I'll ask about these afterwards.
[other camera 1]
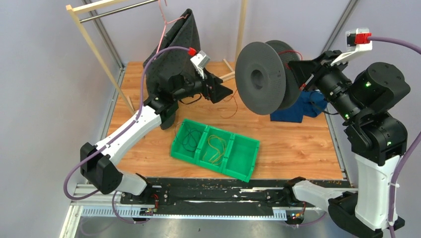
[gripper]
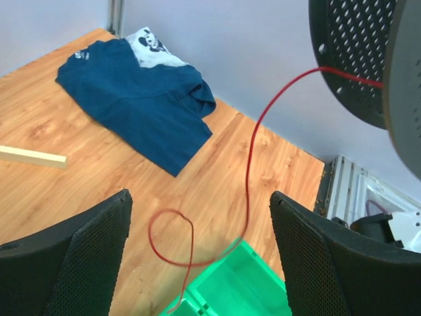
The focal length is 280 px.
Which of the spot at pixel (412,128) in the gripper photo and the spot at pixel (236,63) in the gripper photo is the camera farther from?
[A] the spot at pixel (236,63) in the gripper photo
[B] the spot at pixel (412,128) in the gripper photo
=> [A]
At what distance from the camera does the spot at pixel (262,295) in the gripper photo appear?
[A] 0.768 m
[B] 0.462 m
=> [B]
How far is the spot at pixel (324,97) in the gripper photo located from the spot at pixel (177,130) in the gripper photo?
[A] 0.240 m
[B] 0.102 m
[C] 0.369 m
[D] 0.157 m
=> [C]
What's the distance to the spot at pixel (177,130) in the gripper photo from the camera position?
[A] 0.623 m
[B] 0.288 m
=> [A]
